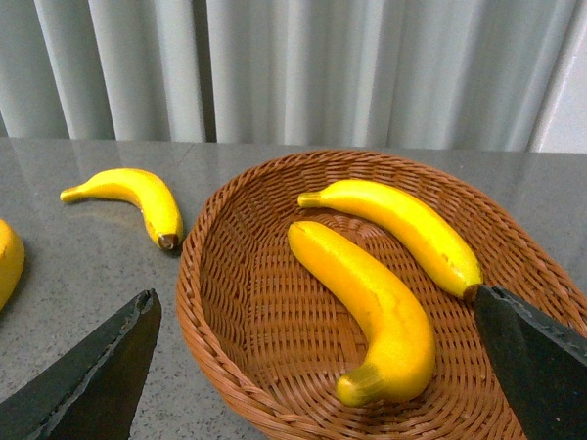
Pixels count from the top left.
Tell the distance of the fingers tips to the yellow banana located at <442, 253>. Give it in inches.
9.4 inches
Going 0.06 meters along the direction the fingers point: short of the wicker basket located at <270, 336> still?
yes
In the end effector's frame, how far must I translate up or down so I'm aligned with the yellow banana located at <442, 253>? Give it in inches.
4.4 inches down
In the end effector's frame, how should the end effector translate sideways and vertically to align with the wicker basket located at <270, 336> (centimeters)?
1.1 centimeters to the left; 14.0 centimeters down
